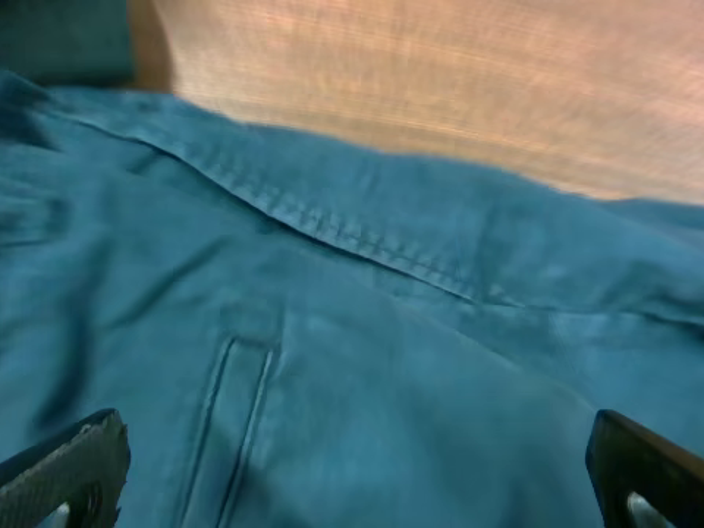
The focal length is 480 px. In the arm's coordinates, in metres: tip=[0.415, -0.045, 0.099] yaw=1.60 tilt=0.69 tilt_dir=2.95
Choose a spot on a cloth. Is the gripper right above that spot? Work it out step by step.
Cloth: pixel (355, 320)
Where the gripper would land: (313, 398)
Gap right in the picture ≈ 0.018 m
Gap up in the picture ≈ 0.033 m
Picture right, in the arm's axes = (cos(yaw), sin(yaw)) = (cos(1.60), sin(1.60)) = (-0.029, 1.000)
Picture up, in the arm's axes = (-sin(yaw), cos(yaw)) = (-1.000, -0.029)
Move = gap right × picture right + gap up × picture up = 0.018 × (-0.029, 1.000) + 0.033 × (-1.000, -0.029) = (-0.034, 0.017) m
Goal = tip + move = (0.415, -0.045) + (-0.034, 0.017) = (0.381, -0.028) m
Length of the move = √((-0.034)² + 0.017²) = 0.038 m
Lined up (within 0.02 m)? 0.038 ≥ 0.02, so no
